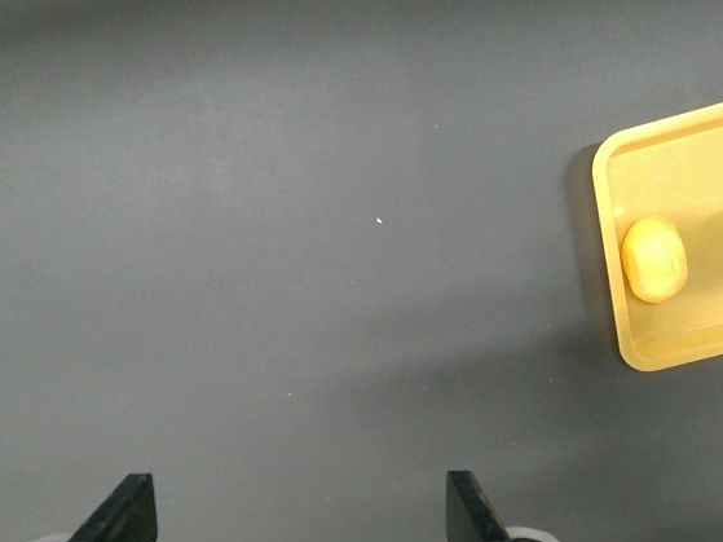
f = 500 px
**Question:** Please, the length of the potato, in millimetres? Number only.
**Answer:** 90

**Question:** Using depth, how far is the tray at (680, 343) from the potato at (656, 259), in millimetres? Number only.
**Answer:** 120

